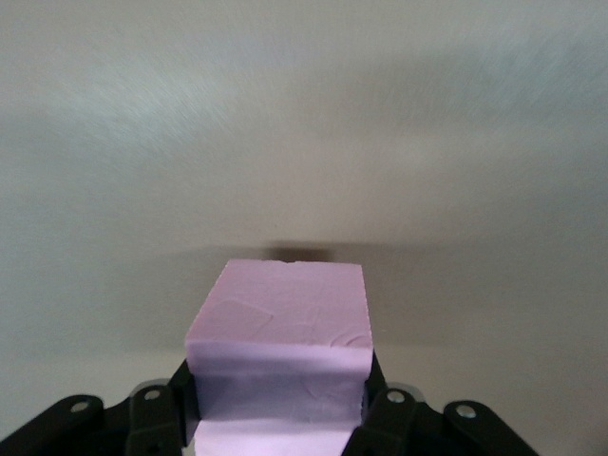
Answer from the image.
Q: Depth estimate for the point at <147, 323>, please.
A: The point at <147, 323> sits 22.7 cm from the camera.
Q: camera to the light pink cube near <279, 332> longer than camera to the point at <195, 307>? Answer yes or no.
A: No.
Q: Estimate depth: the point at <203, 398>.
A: The z-distance from the camera to the point at <203, 398> is 13.2 cm.
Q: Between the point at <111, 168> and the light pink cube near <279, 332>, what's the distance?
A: The vector from the point at <111, 168> to the light pink cube near <279, 332> has a length of 13.3 cm.
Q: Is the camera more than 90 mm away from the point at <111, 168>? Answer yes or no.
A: Yes.
